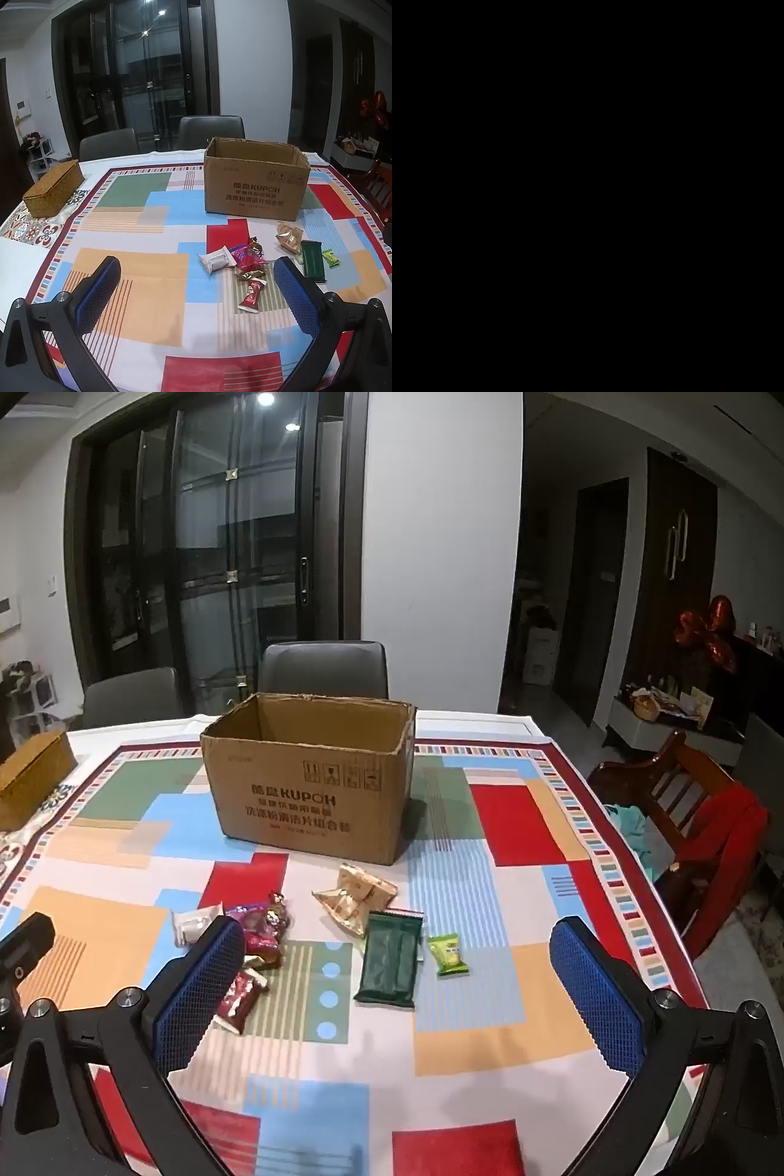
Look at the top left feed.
the woven lidded box at pixel (54,188) / the dark green packet at pixel (313,261) distance ... 76.1 centimeters
viewer distance to the dark green packet at pixel (313,261) ... 29.7 centimeters
the tan crinkled bag at pixel (289,236) distance from lens ... 34.0 centimeters
closer: the white packet at pixel (217,260) or the open cardboard box at pixel (255,184) ... the white packet
distance the open cardboard box at pixel (255,184) to the tan crinkled bag at pixel (289,236) ... 13.2 centimeters
camera depth of the small light green packet at pixel (330,258) ... 30.4 centimeters
depth of the woven lidded box at pixel (54,188) ... 50.0 centimeters
the spot at (75,253) depth value ... 37.3 centimeters
